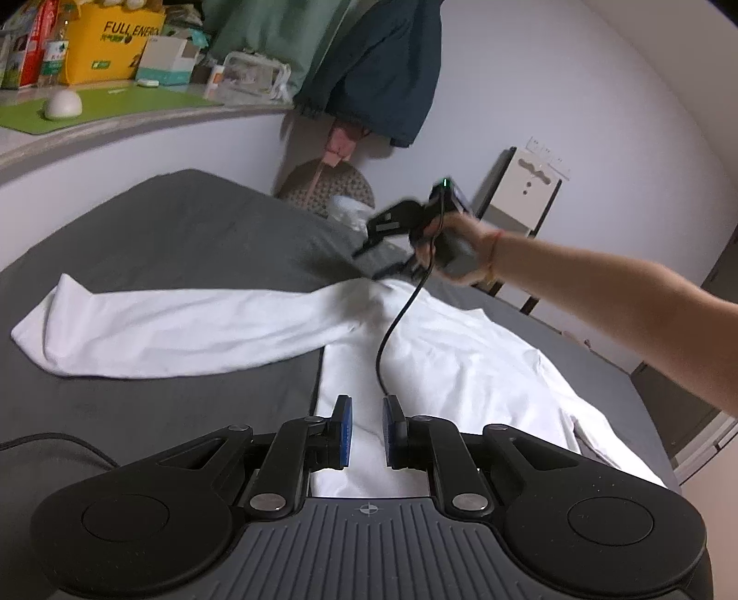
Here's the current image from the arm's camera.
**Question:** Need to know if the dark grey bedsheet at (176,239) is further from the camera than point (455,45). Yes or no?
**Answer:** No.

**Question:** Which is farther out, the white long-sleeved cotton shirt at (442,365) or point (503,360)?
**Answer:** point (503,360)

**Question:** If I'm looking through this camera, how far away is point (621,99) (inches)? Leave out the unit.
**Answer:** 50

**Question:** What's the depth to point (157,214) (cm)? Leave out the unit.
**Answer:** 45

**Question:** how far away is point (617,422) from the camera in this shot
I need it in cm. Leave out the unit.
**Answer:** 60

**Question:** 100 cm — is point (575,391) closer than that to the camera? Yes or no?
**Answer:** Yes.

